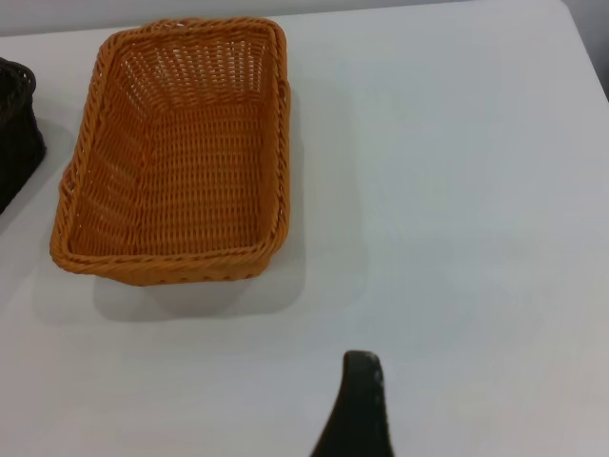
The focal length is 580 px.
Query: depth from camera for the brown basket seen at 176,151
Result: 634 mm
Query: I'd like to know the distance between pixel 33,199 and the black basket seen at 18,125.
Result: 79 mm
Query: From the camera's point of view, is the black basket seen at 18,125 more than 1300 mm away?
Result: No
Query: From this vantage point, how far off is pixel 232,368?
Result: 500 mm
